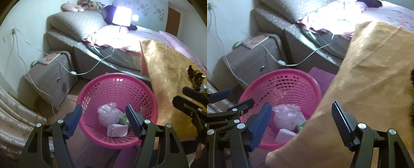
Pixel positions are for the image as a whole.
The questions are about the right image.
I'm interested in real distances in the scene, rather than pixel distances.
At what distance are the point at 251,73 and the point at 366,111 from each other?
2.624ft

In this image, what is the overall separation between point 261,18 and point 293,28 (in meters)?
0.346

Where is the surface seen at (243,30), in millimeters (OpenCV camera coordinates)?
(-624, -496, 838)

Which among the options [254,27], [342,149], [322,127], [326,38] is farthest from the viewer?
[254,27]

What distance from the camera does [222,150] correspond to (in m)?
0.054

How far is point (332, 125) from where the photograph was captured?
128mm

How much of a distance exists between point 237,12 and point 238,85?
2.399 feet

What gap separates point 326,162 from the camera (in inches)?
4.02

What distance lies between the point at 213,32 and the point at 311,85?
981mm

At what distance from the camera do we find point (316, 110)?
0.149m

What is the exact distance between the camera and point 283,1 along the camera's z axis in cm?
69.0

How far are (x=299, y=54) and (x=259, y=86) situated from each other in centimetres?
59.8

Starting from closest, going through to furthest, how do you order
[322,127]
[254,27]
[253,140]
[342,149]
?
[253,140]
[342,149]
[322,127]
[254,27]

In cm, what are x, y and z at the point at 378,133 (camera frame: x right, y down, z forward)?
(5.8, 4.2, 7.6)

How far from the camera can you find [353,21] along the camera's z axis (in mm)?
684

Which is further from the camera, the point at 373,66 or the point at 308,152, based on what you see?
the point at 373,66

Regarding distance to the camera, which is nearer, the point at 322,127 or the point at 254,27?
the point at 322,127

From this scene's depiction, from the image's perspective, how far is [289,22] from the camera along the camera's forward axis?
0.786 metres

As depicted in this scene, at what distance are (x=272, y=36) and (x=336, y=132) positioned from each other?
2.845 feet

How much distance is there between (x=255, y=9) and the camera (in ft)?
2.536

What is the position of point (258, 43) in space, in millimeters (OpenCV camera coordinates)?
(-393, -305, 756)

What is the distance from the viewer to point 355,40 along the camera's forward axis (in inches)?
11.63
